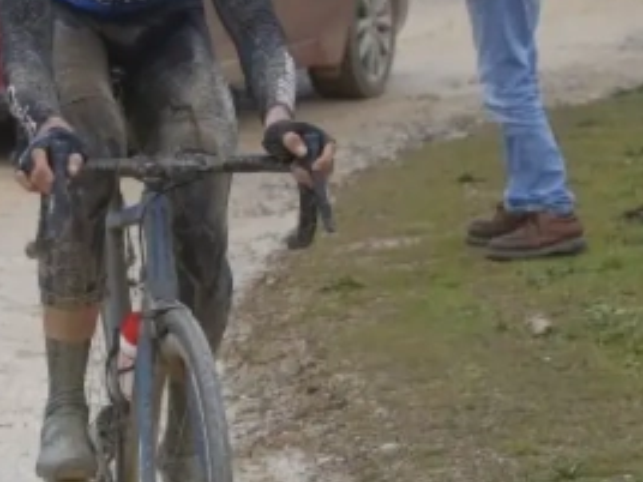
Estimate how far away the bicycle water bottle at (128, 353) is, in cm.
648.4
